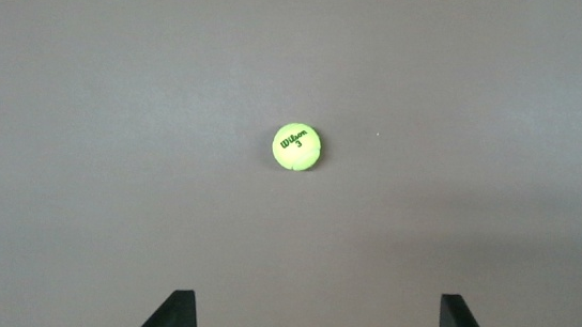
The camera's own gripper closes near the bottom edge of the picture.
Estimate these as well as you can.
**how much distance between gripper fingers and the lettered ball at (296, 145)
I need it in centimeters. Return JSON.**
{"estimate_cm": 42.1}

